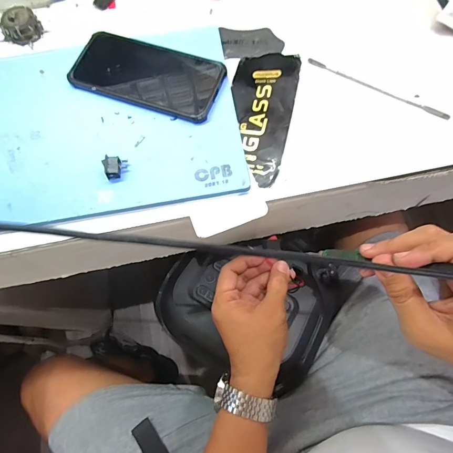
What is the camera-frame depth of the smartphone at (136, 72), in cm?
36.7
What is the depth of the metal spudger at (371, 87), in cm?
36.6
